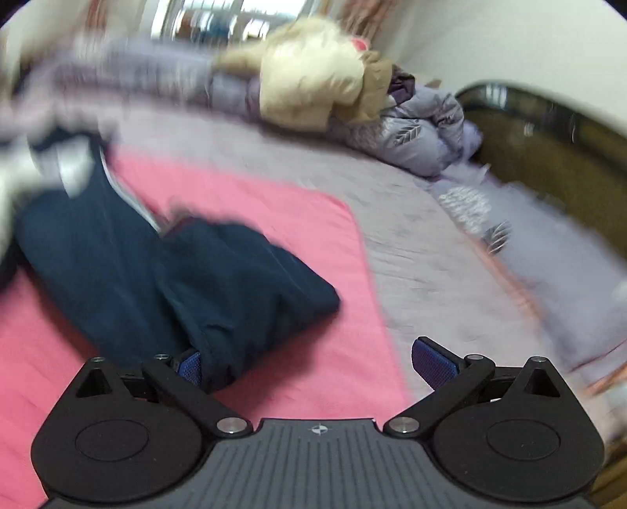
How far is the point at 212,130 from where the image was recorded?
25.42 inches

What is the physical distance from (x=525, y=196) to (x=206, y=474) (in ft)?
2.725

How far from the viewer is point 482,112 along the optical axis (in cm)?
97.1

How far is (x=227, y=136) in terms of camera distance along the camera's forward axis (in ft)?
2.096

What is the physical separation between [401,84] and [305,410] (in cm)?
99.0

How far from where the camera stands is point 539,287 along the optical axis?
16.16 inches

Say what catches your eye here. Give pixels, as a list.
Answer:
- navy sleeve (163, 266)

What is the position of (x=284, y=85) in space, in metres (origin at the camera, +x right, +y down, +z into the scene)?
(-0.086, -0.465, 0.638)

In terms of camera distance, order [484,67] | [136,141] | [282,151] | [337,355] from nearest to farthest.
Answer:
[337,355] < [136,141] < [282,151] < [484,67]

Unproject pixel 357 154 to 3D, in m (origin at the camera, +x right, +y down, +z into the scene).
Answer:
(0.117, -0.344, 0.828)

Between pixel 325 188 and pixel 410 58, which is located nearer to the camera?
pixel 325 188

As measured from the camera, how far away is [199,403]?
63 mm

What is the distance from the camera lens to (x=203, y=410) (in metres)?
0.061

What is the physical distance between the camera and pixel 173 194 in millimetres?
365

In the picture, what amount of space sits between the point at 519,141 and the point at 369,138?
566mm

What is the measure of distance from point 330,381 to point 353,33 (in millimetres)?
2283

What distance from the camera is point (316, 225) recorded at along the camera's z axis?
400 mm

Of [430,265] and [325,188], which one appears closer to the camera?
[430,265]
